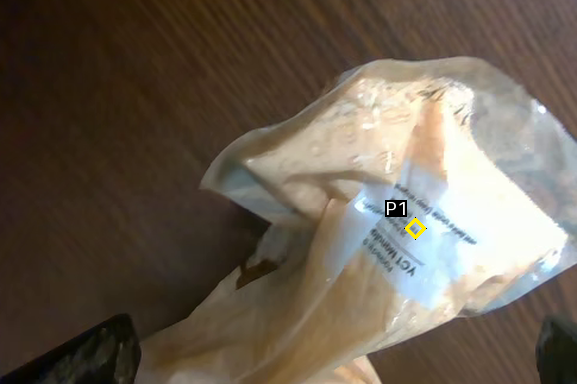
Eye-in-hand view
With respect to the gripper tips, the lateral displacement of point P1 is 21 mm to the right.
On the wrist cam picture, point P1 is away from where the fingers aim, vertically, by 16 mm up.
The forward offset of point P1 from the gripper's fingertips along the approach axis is 24 mm.
